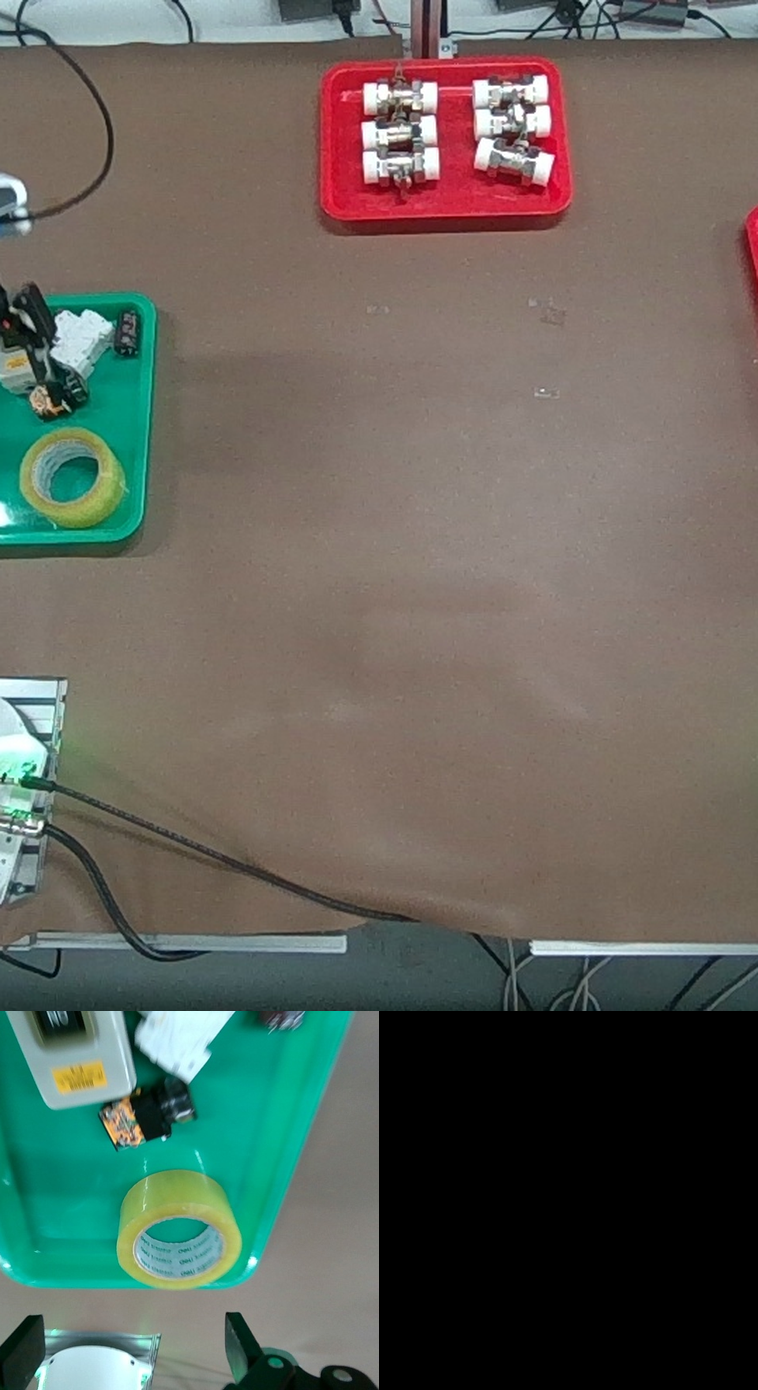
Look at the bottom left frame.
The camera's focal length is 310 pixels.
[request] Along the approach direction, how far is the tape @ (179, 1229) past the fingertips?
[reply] about 16.2 cm
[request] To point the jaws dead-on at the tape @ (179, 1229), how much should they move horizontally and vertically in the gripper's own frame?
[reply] right 3.5 cm; up 2.0 cm
